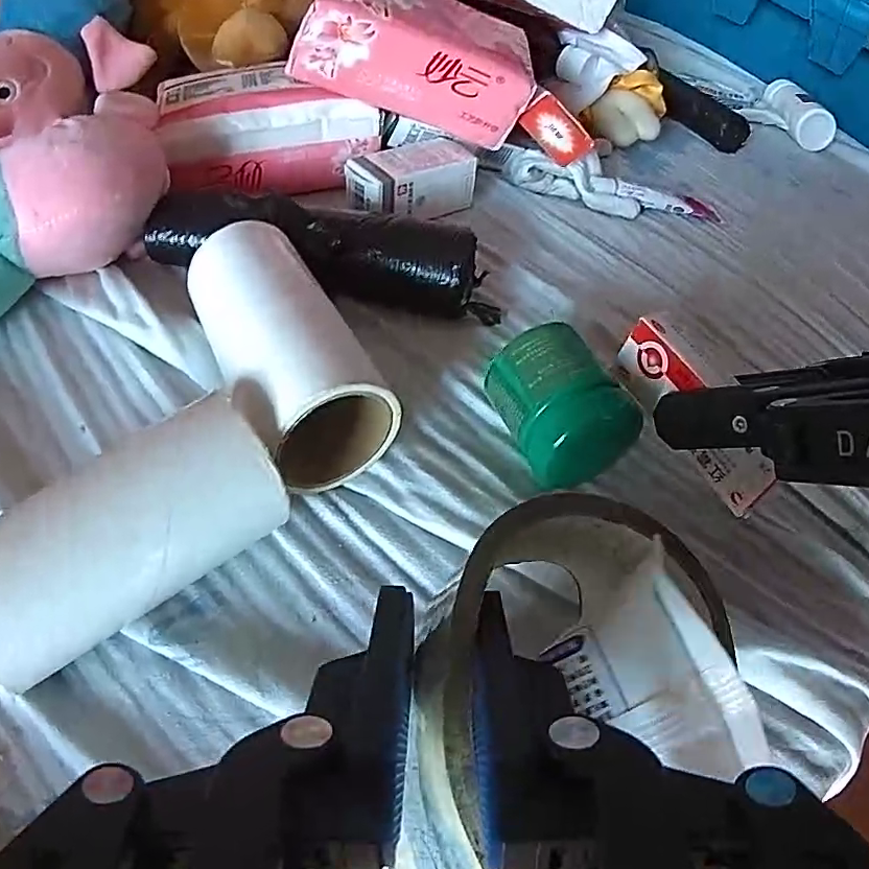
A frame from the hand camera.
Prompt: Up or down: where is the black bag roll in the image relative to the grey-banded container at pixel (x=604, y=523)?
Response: up

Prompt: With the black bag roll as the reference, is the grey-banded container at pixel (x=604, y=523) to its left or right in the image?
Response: right

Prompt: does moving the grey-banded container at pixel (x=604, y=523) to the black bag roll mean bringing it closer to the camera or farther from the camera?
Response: farther

